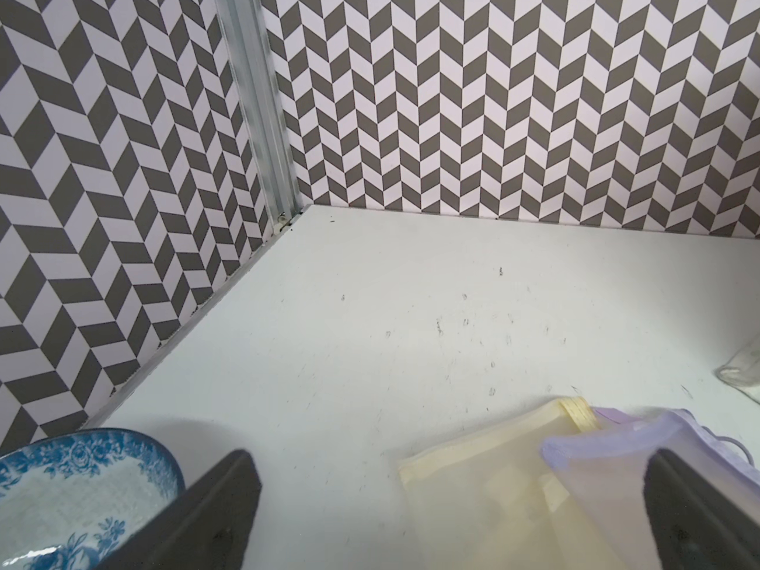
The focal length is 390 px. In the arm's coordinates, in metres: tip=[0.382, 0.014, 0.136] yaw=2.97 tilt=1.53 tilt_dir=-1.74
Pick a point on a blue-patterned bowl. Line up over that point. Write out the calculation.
Blue-patterned bowl: pixel (20, 502)
Where the gripper would land: below the picture
Offset right in the picture ≈ -0.187 m
Offset up in the picture ≈ 0.044 m
Picture right, in the arm's axes = (cos(yaw), sin(yaw)) = (cos(2.97), sin(2.97)) = (-0.985, 0.171)
Picture up, in the arm's axes = (-sin(yaw), cos(yaw)) = (-0.171, -0.985)
Move = offset right * picture right + offset up * picture up = -0.187 * (-0.985, 0.171) + 0.044 * (-0.171, -0.985) = (0.177, -0.075) m
New position = tip + move = (0.382, 0.014) + (0.177, -0.075) = (0.559, -0.061) m
Length of the move = sqrt(0.177^2 + (-0.075)^2) = 0.192 m
Lined up already (within 0.02 m)? 0.192 >= 0.02, so no
